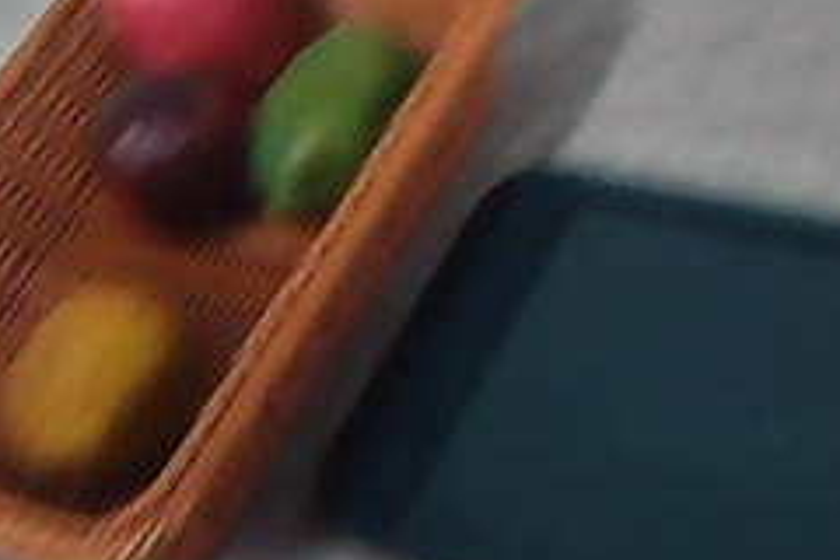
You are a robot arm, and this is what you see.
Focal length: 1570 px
Q: Please work out how wide the dark purple fruit seen at <166, 131> is. Roughly is fine. Say it as you would aloud.
A: Two inches.
Q: What's the overall length of the green fruit seen at <323, 113>? Roughly is fine. Say it as you would aloud.
A: Three inches.
